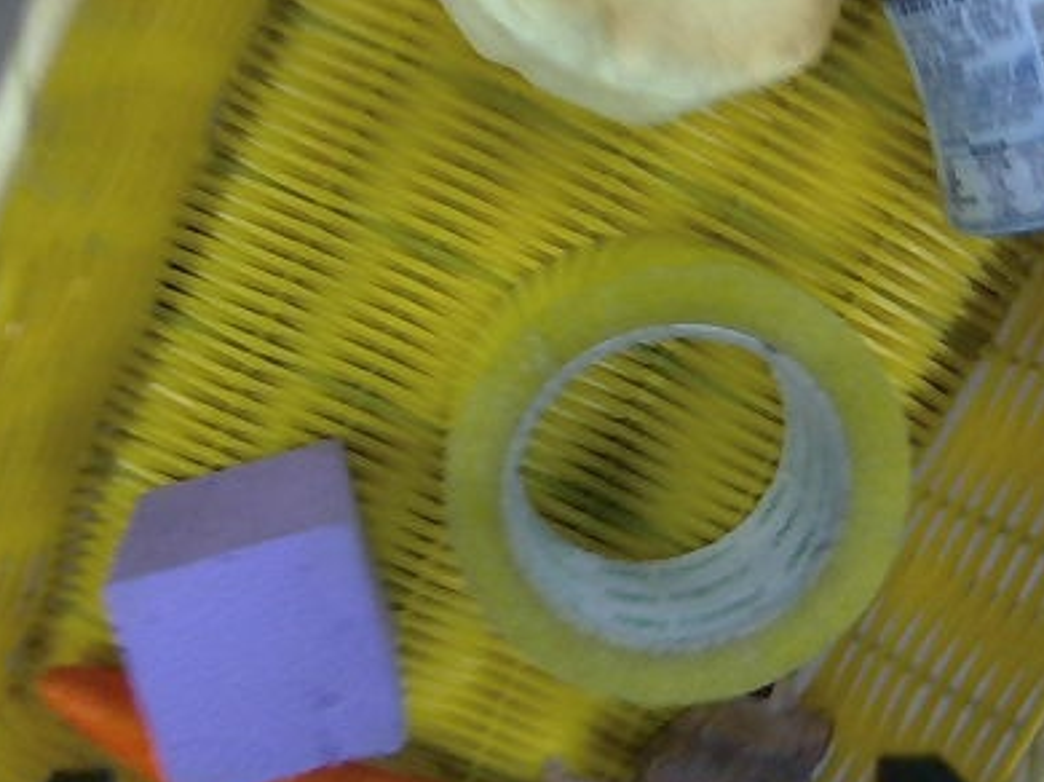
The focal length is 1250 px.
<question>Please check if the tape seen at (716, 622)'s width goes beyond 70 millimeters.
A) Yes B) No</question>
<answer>A</answer>
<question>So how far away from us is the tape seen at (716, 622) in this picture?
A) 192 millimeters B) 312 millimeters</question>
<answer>B</answer>
